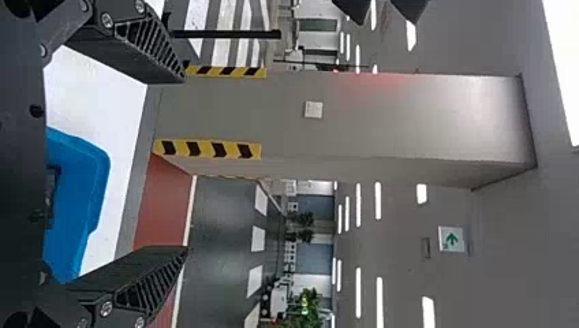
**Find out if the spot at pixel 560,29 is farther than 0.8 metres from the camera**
Yes

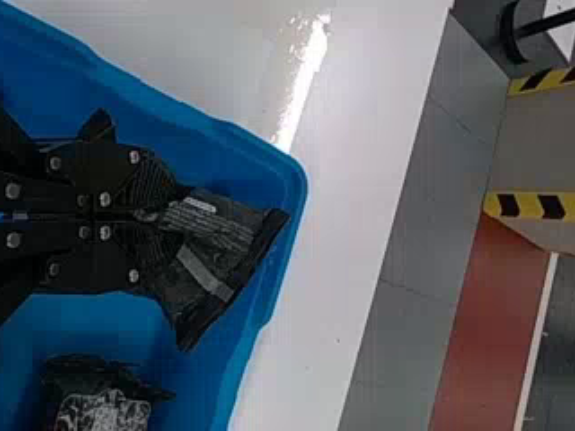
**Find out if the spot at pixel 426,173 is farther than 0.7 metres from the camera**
Yes

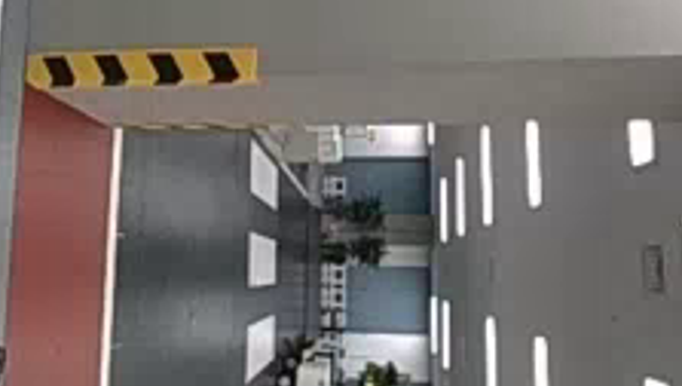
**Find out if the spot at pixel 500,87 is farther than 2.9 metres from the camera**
No

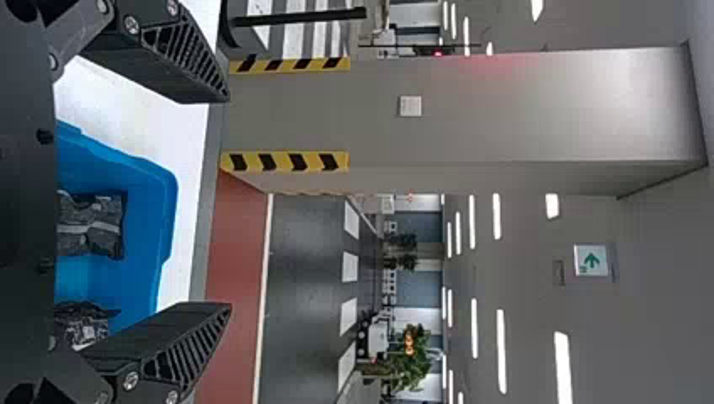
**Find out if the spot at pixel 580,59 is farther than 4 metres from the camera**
No

